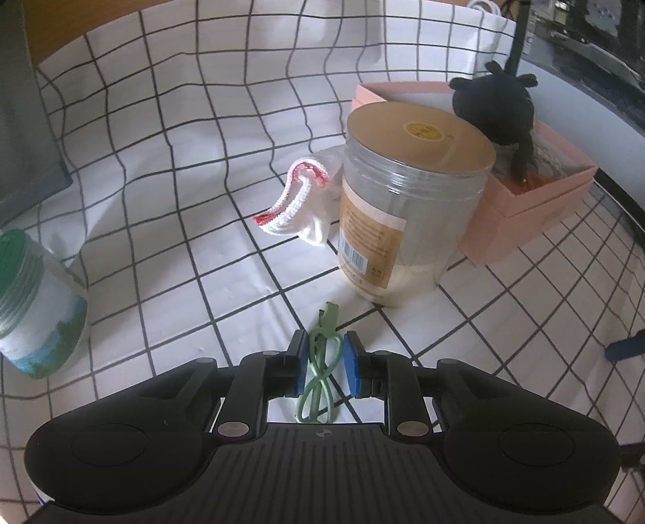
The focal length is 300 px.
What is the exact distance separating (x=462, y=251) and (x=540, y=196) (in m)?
0.073

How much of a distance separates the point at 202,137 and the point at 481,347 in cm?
25.9

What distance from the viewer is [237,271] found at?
0.194m

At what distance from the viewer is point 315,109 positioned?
28.9 cm

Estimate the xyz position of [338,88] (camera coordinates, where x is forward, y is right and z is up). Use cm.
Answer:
(30.1, 1.7, 19.4)

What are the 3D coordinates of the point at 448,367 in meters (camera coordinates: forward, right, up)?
(0.084, 0.039, -0.033)

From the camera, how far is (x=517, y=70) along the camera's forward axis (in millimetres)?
306

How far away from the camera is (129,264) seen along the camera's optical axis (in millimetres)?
197

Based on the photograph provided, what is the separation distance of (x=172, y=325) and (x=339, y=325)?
0.102 meters

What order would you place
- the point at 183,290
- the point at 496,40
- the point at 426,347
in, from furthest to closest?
the point at 496,40 → the point at 183,290 → the point at 426,347

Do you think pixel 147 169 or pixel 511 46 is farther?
pixel 511 46

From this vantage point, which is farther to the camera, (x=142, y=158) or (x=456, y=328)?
(x=142, y=158)

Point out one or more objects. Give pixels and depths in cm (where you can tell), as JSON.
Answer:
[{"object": "dark monitor", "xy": [24, 120]}, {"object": "gold lid", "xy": [421, 139], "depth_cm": 12.0}, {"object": "pink box", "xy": [525, 210], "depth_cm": 17.1}, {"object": "green-lidded jar", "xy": [32, 308]}, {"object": "looped green cord", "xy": [320, 377]}]

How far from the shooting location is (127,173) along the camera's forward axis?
21.4 cm

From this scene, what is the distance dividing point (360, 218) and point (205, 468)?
0.412 feet

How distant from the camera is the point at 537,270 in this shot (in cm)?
19.2

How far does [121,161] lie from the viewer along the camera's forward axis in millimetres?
210

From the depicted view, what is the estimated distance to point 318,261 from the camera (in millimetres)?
199
